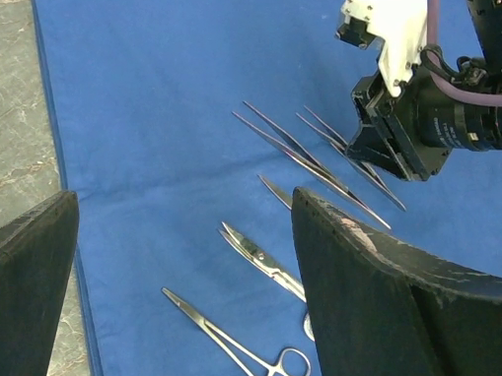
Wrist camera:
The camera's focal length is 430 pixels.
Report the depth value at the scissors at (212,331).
13.9 inches
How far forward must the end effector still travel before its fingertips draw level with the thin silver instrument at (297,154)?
7.3 inches
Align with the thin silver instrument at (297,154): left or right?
right
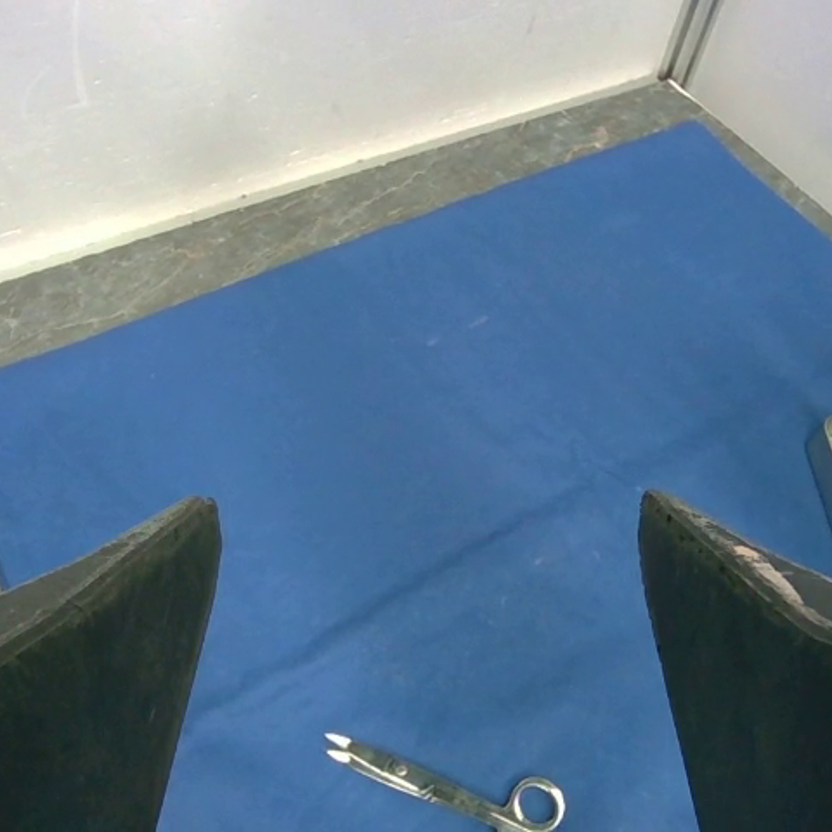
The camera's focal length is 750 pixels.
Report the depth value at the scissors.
16.5 inches
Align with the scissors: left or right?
left
